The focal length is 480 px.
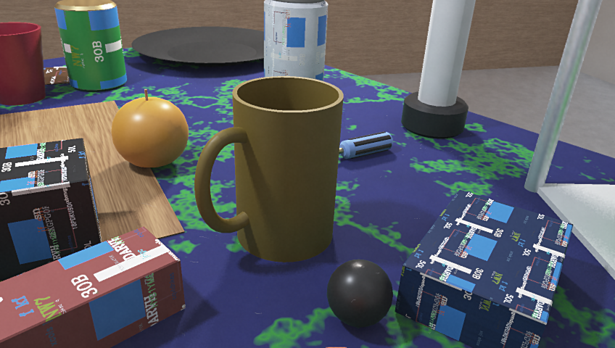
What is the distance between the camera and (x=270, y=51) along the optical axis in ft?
2.119

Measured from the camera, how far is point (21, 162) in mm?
318

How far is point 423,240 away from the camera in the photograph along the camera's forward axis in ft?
1.010

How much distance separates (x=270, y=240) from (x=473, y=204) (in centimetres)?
15.0

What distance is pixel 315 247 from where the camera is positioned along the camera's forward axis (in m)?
0.347

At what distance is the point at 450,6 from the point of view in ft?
1.629

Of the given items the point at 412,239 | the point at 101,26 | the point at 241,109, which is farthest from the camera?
the point at 101,26

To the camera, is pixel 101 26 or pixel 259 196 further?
pixel 101 26

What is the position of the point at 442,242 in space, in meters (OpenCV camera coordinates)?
(0.086, 0.044, 0.306)

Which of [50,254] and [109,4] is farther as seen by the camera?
[109,4]

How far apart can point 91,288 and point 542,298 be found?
0.804 ft

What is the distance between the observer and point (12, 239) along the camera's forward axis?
29.8cm

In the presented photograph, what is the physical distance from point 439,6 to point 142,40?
0.542 m

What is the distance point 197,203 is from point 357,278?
112 millimetres

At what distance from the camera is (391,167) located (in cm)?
48.4

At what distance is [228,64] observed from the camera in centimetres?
77.4

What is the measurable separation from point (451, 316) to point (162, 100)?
313 mm

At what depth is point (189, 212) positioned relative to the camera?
1.301ft

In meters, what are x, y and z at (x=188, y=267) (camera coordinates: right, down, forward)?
(-0.083, 0.065, 0.334)

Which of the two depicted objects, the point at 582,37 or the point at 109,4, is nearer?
the point at 582,37

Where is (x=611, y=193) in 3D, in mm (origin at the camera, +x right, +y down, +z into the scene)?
(280, 18, 443)

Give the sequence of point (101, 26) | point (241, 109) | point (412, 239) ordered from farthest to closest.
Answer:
point (101, 26) → point (412, 239) → point (241, 109)

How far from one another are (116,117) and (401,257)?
0.277m
